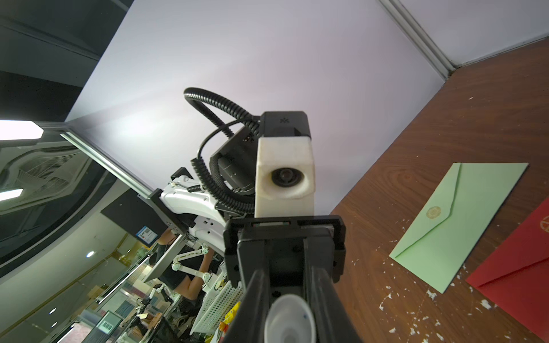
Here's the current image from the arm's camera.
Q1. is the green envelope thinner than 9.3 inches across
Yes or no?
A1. yes

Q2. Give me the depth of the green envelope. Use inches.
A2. 13.3 inches

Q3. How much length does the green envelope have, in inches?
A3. 9.7 inches

